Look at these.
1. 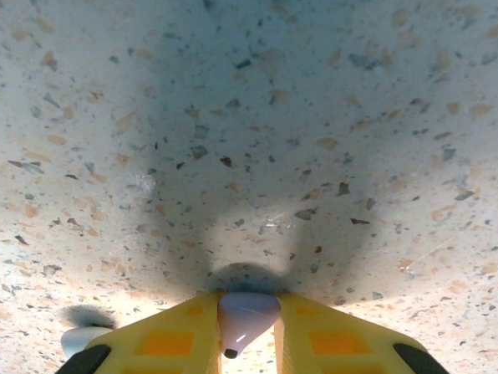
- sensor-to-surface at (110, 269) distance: 9cm.
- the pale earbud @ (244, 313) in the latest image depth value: 8cm.
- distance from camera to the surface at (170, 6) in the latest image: 5cm.
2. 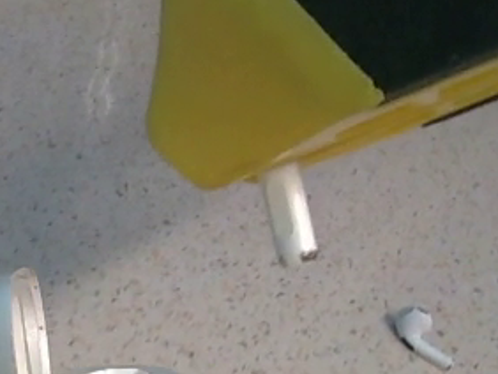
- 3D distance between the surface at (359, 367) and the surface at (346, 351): 1cm.
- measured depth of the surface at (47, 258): 31cm.
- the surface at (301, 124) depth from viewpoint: 8cm.
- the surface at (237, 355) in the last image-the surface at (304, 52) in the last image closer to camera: The surface at (304, 52) in the last image.
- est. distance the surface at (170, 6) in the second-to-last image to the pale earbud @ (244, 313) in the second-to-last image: 7cm.
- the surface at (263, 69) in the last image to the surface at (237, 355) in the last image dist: 23cm.
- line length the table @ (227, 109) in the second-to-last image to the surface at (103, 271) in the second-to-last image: 6cm.
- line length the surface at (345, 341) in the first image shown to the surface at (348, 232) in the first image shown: 2cm.
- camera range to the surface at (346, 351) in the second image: 32cm.
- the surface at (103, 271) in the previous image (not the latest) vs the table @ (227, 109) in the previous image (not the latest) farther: The surface at (103, 271) in the previous image (not the latest).
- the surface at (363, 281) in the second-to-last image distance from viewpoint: 8cm.
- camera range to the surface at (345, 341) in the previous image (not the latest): 7cm.
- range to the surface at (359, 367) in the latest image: 31cm.
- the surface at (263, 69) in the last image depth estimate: 8cm.
